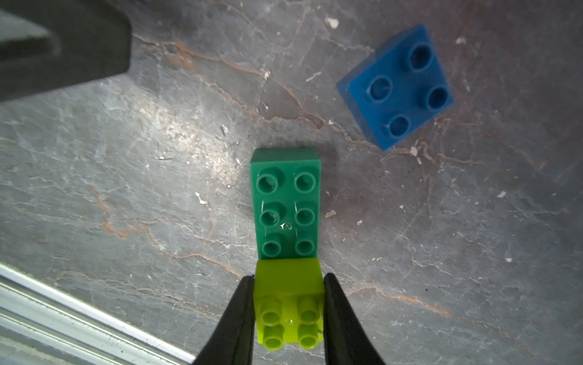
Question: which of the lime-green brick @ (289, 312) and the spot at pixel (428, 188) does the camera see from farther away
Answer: spot at pixel (428, 188)

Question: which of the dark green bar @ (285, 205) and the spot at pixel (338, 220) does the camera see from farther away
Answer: spot at pixel (338, 220)

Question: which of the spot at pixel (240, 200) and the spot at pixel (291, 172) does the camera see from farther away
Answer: spot at pixel (240, 200)

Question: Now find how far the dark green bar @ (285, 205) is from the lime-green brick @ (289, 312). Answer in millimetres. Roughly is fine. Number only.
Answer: 44

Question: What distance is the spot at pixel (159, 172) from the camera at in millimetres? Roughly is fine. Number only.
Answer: 109

